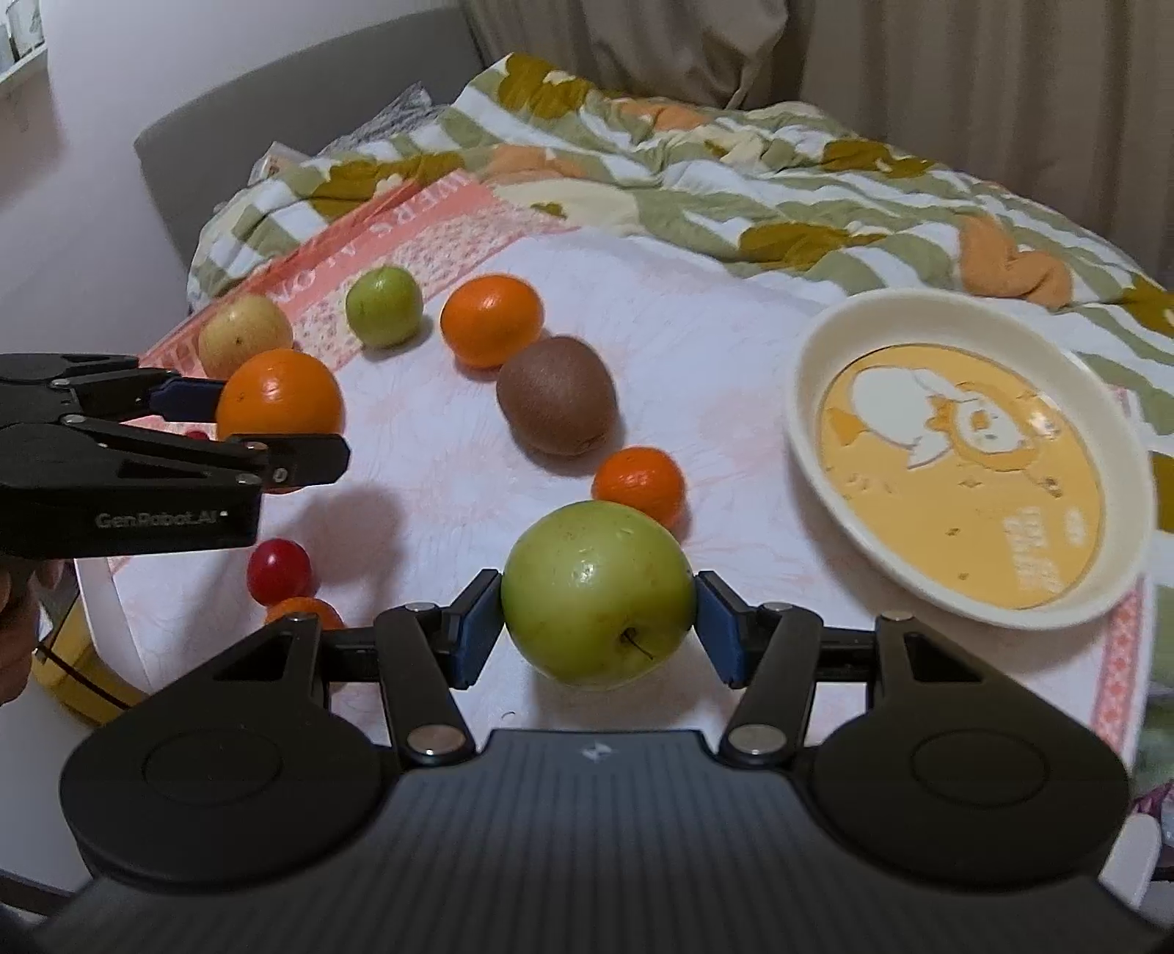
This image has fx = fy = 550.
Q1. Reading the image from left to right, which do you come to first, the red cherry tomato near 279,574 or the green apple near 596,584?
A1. the red cherry tomato

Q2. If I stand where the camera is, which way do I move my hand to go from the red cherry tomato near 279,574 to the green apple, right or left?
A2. right

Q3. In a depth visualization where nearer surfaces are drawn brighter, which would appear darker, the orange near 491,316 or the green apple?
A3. the orange

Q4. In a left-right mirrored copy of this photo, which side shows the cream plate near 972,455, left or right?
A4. left

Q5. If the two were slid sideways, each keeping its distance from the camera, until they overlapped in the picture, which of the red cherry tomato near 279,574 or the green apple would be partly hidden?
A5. the red cherry tomato

